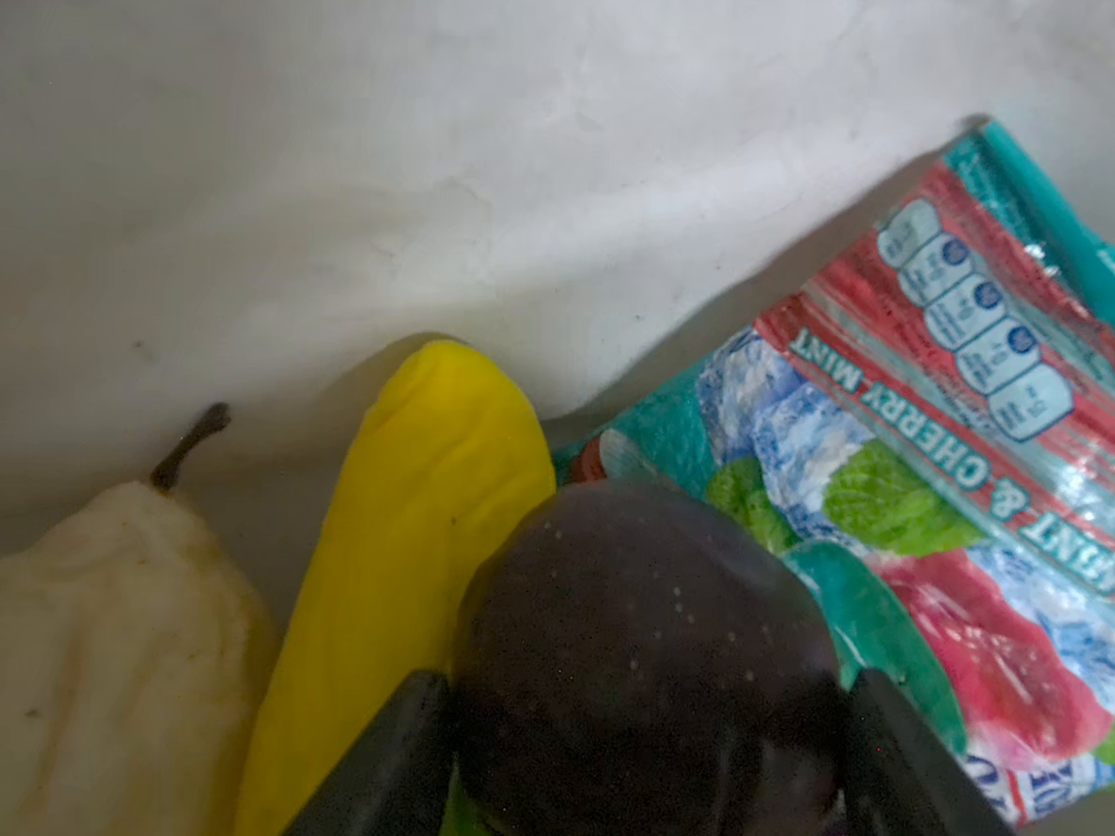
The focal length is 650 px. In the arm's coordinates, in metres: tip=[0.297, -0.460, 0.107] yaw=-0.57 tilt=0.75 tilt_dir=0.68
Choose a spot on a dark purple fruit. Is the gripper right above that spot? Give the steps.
Dark purple fruit: at (646, 644)
Going straight down, the gripper lands at: (636, 718)
Error right in the image: about -0.004 m
Error up in the image: about 0.013 m
Image right, in the arm's axes = (cos(yaw), sin(yaw)) = (cos(-0.57), sin(-0.57)) = (0.842, -0.540)
Image up, in the arm's axes = (-sin(yaw), cos(yaw)) = (0.540, 0.842)
Move = error right * image right + error up * image up = -0.004 * (0.842, -0.540) + 0.013 * (0.540, 0.842) = (0.004, 0.013) m
New position = tip + move = (0.297, -0.460) + (0.004, 0.013) = (0.301, -0.447) m
Distance to move = sqrt(0.004^2 + 0.013^2) = 0.014 m
Lined up (within 0.02 m)? 0.014 < 0.02, so yes
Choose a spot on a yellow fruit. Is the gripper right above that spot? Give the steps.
Yellow fruit: at (413, 544)
Going straight down, the gripper lands at: (636, 718)
Error right in the image: about -0.033 m
Error up in the image: about 0.023 m
Image right, in the arm's axes = (cos(yaw), sin(yaw)) = (cos(-0.57), sin(-0.57)) = (0.842, -0.540)
Image up, in the arm's axes = (-sin(yaw), cos(yaw)) = (0.540, 0.842)
Move = error right * image right + error up * image up = -0.033 * (0.842, -0.540) + 0.023 * (0.540, 0.842) = (-0.015, 0.037) m
New position = tip + move = (0.297, -0.460) + (-0.015, 0.037) = (0.282, -0.423) m
Distance to move = sqrt((-0.015)^2 + 0.037^2) = 0.040 m
Lined up (within 0.02 m)? 0.040 >= 0.02, so no
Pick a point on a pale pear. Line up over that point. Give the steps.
Pale pear: at (19, 685)
Going straight down, the gripper lands at: (636, 718)
Error right in the image: about -0.087 m
Error up in the image: about 0.004 m
Image right, in the arm's axes = (cos(yaw), sin(yaw)) = (cos(-0.57), sin(-0.57)) = (0.842, -0.540)
Image up, in the arm's axes = (-sin(yaw), cos(yaw)) = (0.540, 0.842)
Move = error right * image right + error up * image up = -0.087 * (0.842, -0.540) + 0.004 * (0.540, 0.842) = (-0.071, 0.050) m
New position = tip + move = (0.297, -0.460) + (-0.071, 0.050) = (0.226, -0.410) m
Distance to move = sqrt((-0.071)^2 + 0.050^2) = 0.087 m
Lined up to begin with (within 0.02 m)? 0.087 >= 0.02, so no
